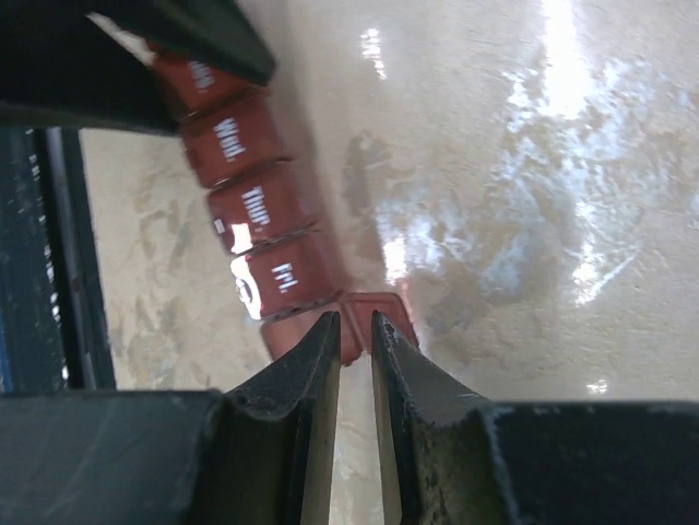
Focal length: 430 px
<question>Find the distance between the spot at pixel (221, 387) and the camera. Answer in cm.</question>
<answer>approx. 23.7 centimeters</answer>
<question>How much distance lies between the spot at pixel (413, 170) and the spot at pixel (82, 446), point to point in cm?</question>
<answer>approx. 17.2 centimeters</answer>
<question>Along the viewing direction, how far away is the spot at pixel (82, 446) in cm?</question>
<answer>approx. 3.2 centimeters</answer>
